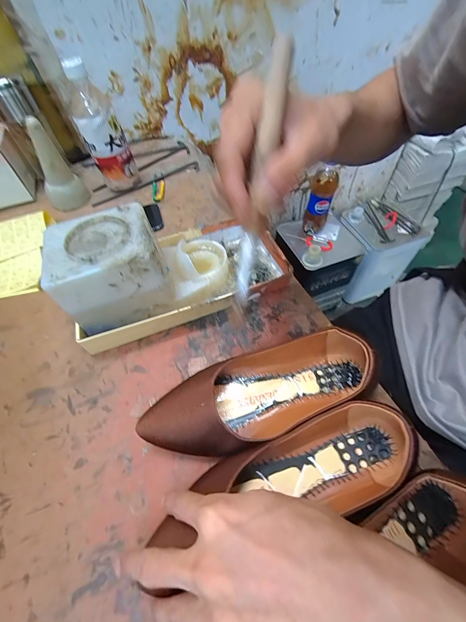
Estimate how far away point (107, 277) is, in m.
0.287
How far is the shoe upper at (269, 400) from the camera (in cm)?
27.6
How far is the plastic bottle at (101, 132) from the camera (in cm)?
47.3
